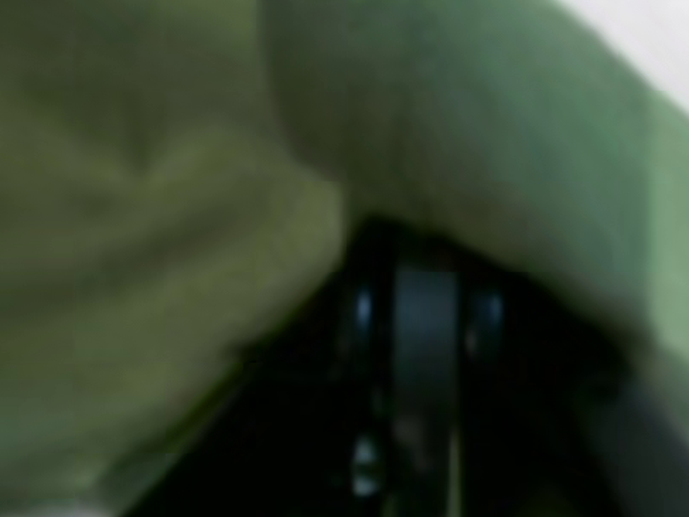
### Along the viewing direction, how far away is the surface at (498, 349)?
9.0 cm

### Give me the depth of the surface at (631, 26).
9.3 cm

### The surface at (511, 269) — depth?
9.9 cm

